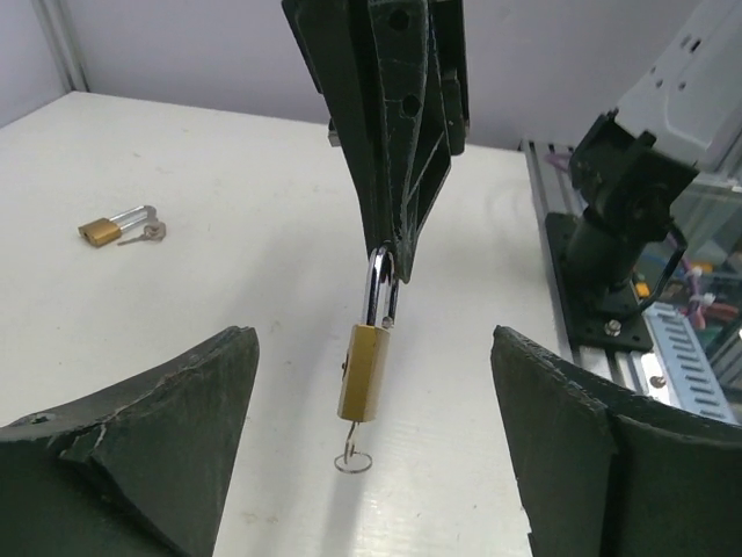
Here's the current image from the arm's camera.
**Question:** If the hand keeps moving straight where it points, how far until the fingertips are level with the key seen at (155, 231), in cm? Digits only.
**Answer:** 24.2

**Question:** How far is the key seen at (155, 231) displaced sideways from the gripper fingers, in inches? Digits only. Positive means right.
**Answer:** -8.6

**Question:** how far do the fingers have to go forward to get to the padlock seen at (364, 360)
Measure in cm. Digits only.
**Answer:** 1.3

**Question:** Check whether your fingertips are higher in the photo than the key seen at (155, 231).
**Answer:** No.

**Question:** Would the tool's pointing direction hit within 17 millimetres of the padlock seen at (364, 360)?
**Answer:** No.

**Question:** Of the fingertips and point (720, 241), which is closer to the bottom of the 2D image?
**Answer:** The fingertips.

